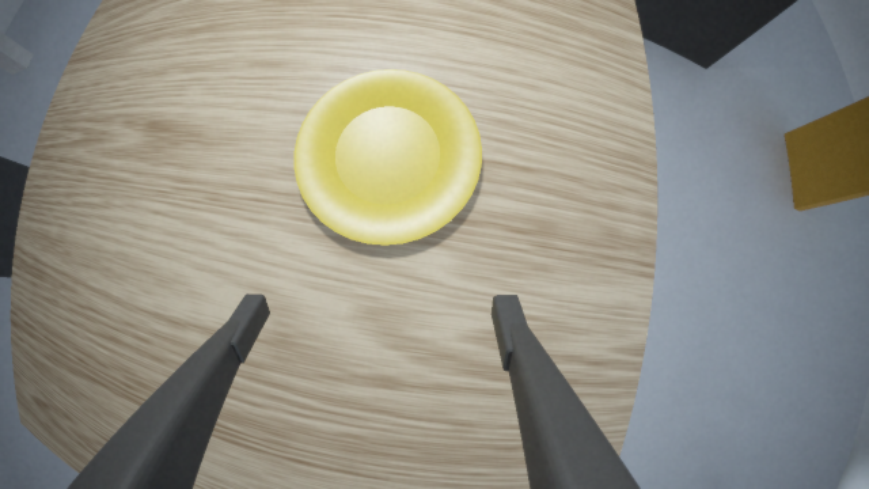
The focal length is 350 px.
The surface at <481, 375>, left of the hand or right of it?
right
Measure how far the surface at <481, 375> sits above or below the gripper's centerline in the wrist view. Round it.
down: 20 cm
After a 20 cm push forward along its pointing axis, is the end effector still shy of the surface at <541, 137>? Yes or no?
yes
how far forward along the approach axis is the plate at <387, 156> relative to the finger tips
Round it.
26 cm
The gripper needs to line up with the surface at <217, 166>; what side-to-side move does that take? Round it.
left: 22 cm
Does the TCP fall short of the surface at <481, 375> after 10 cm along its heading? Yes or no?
yes
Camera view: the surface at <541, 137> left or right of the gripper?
right
